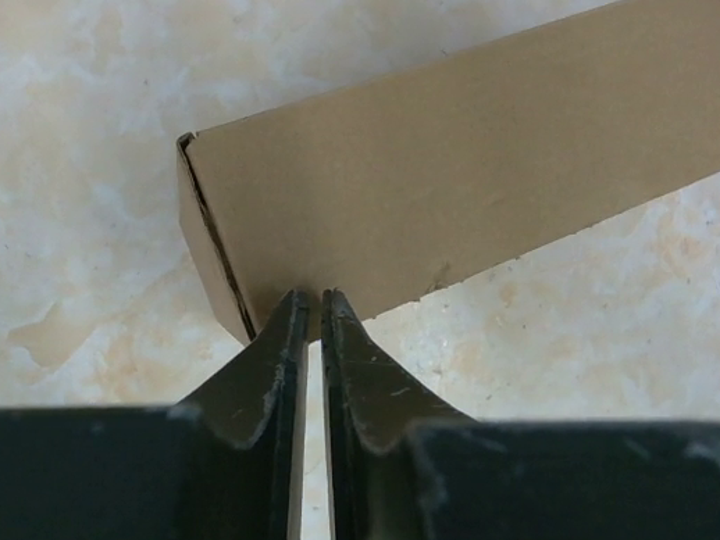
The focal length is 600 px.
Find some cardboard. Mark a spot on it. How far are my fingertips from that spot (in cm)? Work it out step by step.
Where the fingertips would meet: pixel (314, 306), depth ~ 14.9 cm
Cardboard: pixel (375, 189), depth ~ 16.4 cm
Ahead = object depth - fingertip depth = 16.4 - 14.9 = 1.5 cm
Right of the fingertips ~ 1.7 cm
Down from the fingertips ~ -3.0 cm
Total distance = sqrt(ahead**2 + right**2 + down**2) = sqrt(1.5**2 + 1.7**2 + (-3.0)**2) = 3.8 cm
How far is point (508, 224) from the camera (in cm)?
17.1
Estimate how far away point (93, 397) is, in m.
0.310
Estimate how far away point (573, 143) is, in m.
0.177
